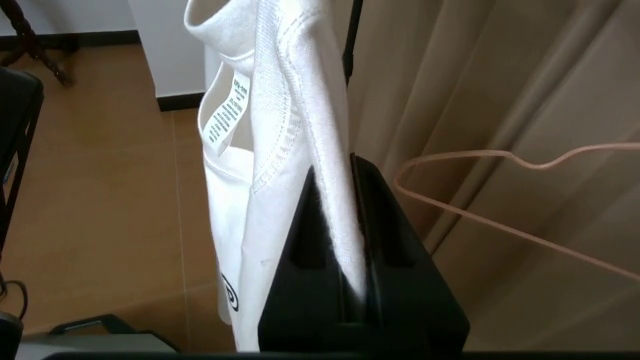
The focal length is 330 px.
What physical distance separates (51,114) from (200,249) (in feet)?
3.980

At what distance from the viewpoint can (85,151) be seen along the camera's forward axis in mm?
1521

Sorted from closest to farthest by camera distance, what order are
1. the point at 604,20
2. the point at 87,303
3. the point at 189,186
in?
the point at 604,20 < the point at 87,303 < the point at 189,186

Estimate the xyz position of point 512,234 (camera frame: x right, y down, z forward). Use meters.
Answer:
(0.442, 0.121, 0.733)

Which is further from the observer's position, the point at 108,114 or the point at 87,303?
the point at 108,114

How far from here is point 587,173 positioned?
550 mm

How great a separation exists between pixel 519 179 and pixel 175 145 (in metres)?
1.474

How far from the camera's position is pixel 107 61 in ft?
6.619

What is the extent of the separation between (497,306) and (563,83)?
0.556 meters

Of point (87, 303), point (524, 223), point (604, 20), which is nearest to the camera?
point (604, 20)

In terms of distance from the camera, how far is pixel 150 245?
1.239m

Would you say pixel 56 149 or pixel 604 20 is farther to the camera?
pixel 56 149

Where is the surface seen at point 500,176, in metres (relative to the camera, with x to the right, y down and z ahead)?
(0.388, -0.011, 0.686)

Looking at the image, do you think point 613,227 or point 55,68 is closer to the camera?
point 613,227

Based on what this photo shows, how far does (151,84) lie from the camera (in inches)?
74.58

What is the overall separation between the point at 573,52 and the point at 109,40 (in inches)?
91.73

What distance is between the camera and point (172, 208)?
135.4cm

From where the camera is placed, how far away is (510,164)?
0.656 m

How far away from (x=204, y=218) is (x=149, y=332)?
19.71 inches

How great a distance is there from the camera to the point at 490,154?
0.684m

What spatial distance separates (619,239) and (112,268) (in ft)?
4.698

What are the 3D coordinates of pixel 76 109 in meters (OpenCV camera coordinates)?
(-1.314, -0.390, 1.708)

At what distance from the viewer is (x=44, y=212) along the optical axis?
129.3cm
